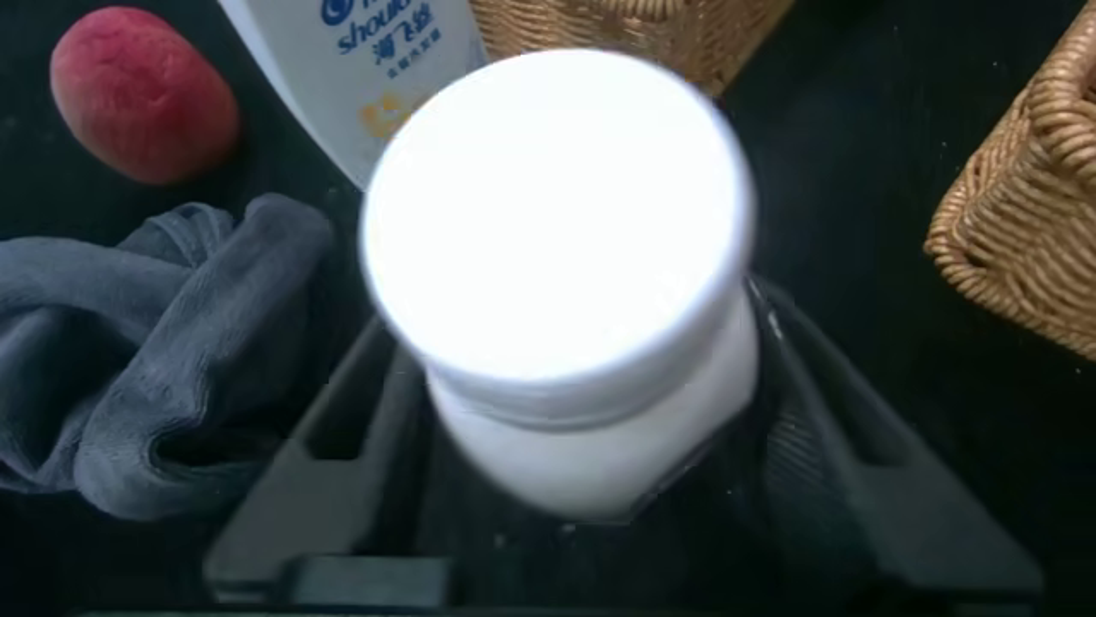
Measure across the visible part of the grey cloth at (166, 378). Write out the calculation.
Actual size ≈ 10.7 cm
Opposite edges: (166, 215), (166, 515)
Size in pixels = 515 - 215 = 300 px
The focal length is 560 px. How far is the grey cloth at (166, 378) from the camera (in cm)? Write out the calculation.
Distance from the camera = focal length * actual size / size in pixels = 560 * 10.7 / 300 = 20.0 cm
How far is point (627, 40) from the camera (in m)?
0.191
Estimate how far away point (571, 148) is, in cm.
7.5
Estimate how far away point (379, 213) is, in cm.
7.7
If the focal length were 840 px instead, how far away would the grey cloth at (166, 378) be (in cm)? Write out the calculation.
Distance from the camera = focal length * actual size / size in pixels = 840 * 10.7 / 300 = 30.0 cm
